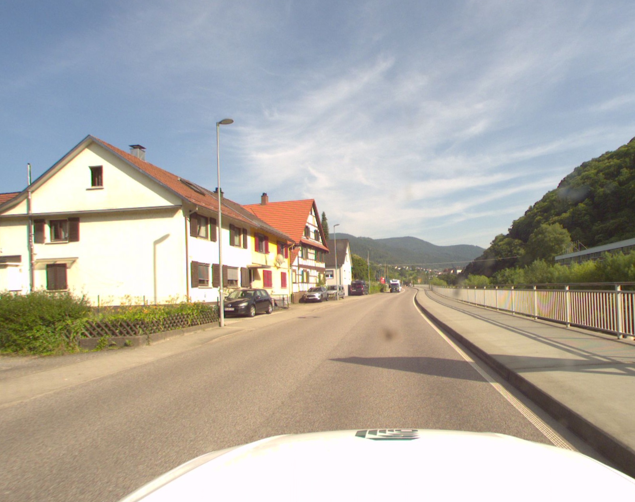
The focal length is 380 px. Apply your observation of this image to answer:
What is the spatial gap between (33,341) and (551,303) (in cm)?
1447

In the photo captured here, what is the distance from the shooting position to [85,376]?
759 centimetres

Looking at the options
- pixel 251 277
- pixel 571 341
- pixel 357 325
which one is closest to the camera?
pixel 571 341

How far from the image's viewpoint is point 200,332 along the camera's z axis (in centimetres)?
1381

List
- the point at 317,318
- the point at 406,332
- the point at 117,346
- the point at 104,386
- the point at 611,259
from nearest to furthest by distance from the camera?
1. the point at 104,386
2. the point at 117,346
3. the point at 406,332
4. the point at 317,318
5. the point at 611,259

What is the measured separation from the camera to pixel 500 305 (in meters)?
16.1

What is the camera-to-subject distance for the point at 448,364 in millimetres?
6950

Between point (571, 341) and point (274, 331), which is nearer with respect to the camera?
point (571, 341)

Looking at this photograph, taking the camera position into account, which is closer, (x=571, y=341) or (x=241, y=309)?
(x=571, y=341)

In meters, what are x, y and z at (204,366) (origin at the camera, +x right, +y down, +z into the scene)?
(-2.20, 2.31, 8.05)

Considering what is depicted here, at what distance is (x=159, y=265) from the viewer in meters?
20.3

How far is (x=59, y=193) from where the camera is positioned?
72.2 feet

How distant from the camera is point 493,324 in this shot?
11617mm

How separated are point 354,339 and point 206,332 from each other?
5.53 m

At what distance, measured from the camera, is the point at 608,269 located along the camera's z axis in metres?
55.4

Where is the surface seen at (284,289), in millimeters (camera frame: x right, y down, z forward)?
(-2493, 3339, 33377)

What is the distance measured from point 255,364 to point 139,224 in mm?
15036

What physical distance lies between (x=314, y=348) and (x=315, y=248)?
34.4 m

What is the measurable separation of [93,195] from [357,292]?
4498 centimetres

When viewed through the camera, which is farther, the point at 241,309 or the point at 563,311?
the point at 241,309

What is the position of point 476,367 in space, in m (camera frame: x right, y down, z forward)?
(2.95, 2.12, 6.53)

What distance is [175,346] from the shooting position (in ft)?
35.7

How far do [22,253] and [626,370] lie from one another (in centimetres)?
2589
